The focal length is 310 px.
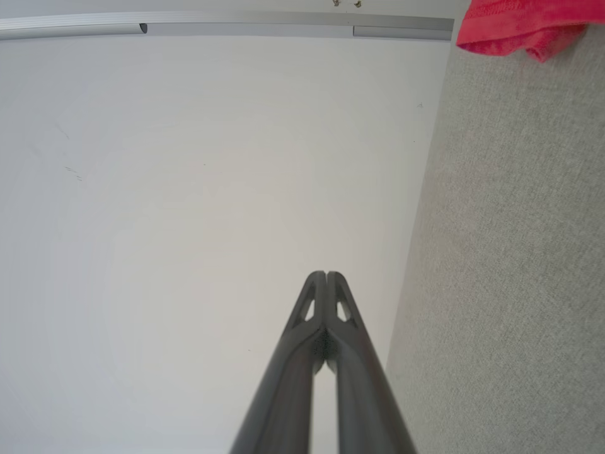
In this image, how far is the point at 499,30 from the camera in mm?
156

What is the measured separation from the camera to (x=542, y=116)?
0.535 ft

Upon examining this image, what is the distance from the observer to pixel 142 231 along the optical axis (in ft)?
1.88

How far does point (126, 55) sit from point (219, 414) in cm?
76.6

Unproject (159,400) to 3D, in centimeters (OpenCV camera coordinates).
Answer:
(-33.2, 40.6, 73.9)

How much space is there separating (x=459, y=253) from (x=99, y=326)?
0.70 metres

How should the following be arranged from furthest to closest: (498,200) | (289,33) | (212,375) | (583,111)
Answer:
(212,375)
(289,33)
(498,200)
(583,111)

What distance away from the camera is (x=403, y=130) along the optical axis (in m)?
0.49

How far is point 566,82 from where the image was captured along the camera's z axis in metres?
0.14

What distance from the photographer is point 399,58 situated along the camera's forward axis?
1.471 ft

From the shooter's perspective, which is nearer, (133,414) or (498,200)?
(498,200)

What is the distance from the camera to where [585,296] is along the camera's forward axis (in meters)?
0.14

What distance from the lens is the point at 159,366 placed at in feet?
2.28

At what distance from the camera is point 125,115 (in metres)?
0.49

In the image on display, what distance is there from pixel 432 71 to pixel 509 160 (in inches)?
13.09

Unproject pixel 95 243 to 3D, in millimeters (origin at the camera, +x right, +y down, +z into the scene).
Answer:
(-375, 31, 583)

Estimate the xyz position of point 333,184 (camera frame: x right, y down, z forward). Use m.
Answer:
(0.055, -0.072, 0.529)

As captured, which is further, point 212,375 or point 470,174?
point 212,375

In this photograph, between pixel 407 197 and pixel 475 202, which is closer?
pixel 475 202

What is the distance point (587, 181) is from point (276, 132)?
0.42m

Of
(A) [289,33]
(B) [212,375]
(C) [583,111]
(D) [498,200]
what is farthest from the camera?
(B) [212,375]

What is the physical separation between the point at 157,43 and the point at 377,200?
416 millimetres

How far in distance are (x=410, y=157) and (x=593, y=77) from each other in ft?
1.25
